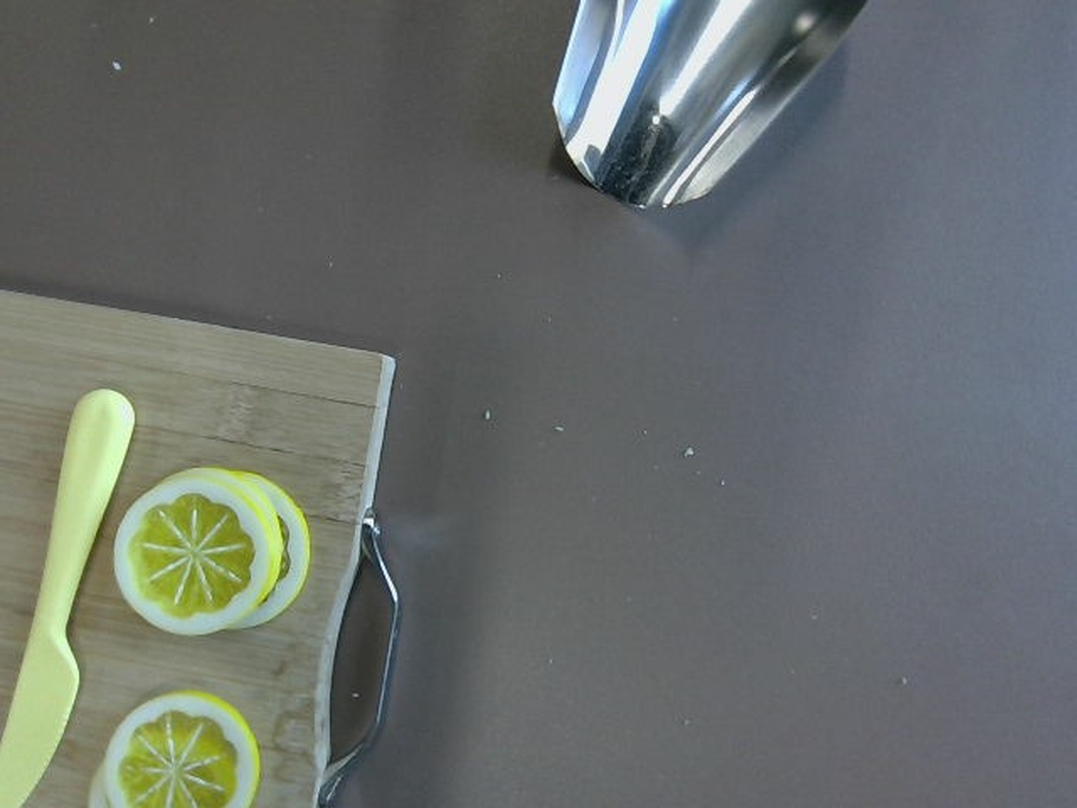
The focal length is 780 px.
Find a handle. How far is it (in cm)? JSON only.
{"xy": [103, 419], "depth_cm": 29.2}
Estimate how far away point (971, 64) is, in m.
0.308
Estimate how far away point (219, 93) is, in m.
0.317
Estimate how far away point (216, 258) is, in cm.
31.7
